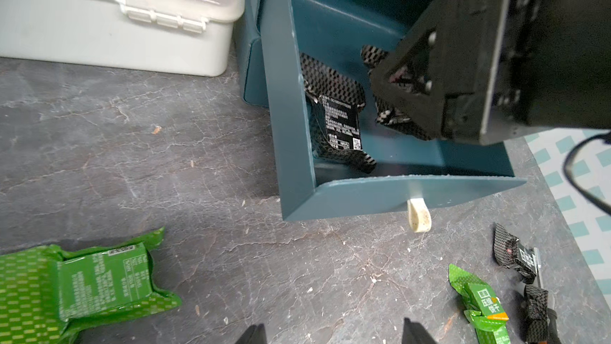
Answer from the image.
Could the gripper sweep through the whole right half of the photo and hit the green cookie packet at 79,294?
No.

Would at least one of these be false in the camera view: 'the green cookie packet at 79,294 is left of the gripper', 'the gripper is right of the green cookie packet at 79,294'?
No.

